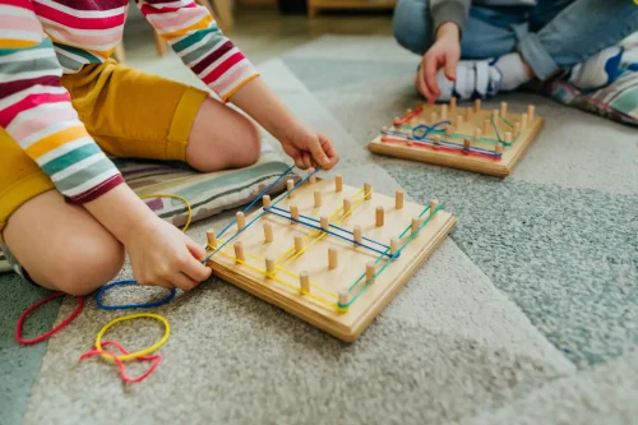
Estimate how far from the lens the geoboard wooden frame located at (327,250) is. approx. 724 mm
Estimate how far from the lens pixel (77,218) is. approx. 698 mm
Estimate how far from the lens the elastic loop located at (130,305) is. approx. 696 mm
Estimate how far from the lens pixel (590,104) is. approx. 1011 mm
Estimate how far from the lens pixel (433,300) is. approx. 681 mm
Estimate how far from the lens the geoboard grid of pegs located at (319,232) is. approx. 751 mm
